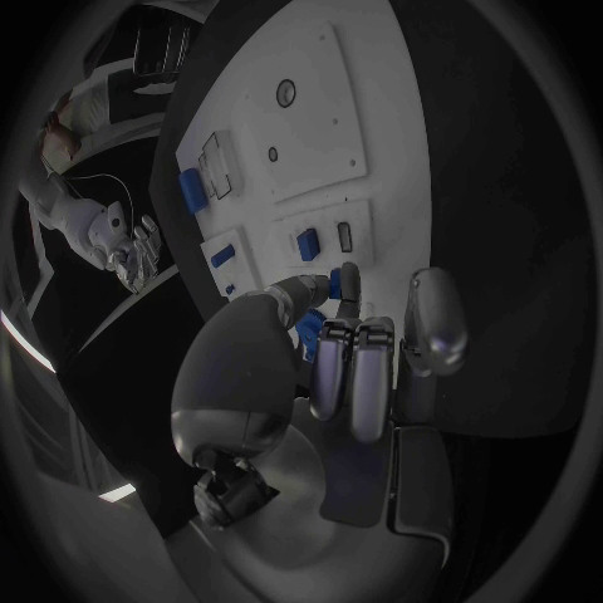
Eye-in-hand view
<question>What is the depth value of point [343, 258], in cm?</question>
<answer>16.4</answer>
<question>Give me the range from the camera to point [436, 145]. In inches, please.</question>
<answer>3.2</answer>
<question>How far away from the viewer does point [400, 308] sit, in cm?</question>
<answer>16.2</answer>
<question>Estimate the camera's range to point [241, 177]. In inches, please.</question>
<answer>7.6</answer>
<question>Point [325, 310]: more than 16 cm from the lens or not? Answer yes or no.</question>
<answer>Yes.</answer>
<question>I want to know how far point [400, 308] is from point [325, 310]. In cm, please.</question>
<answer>9.3</answer>
